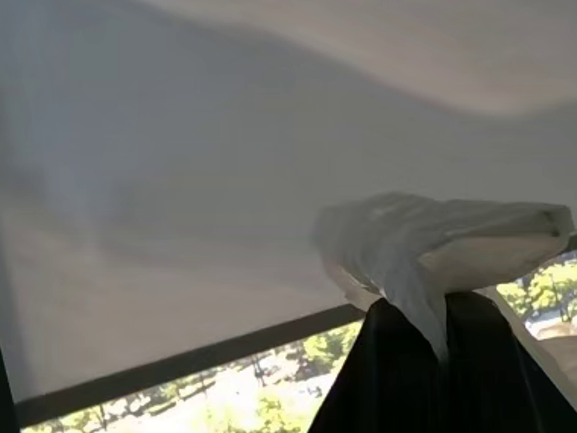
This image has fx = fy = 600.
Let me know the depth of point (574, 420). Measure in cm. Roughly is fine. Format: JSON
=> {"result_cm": 6}
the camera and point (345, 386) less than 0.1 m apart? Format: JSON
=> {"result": true}
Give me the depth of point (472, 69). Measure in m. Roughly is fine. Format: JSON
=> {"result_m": 0.82}
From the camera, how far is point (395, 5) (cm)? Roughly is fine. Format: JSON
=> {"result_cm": 79}
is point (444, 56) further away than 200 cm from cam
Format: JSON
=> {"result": false}
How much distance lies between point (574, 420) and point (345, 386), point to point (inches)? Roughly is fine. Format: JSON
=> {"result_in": 1}
